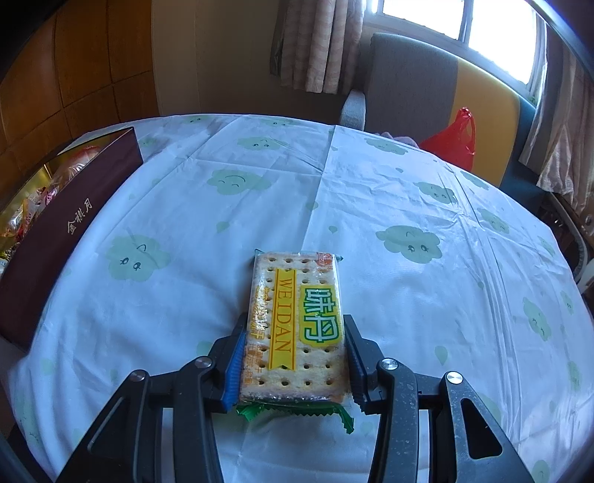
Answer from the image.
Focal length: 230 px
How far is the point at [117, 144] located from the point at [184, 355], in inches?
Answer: roughly 9.4 in
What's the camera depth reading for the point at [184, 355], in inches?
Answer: roughly 4.3 in
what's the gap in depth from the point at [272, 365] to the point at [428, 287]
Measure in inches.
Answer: roughly 2.5 in
